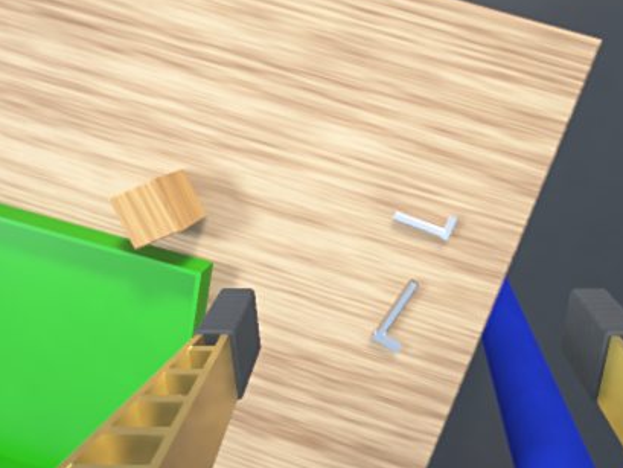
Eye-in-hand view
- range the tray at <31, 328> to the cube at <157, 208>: 0.21 m
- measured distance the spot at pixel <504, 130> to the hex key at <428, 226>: 0.09 m
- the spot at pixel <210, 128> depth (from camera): 0.33 m
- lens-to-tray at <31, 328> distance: 0.44 m
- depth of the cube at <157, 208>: 0.32 m
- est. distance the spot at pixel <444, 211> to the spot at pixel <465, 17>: 0.13 m
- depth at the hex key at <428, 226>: 0.31 m
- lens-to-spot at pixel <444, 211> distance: 0.31 m
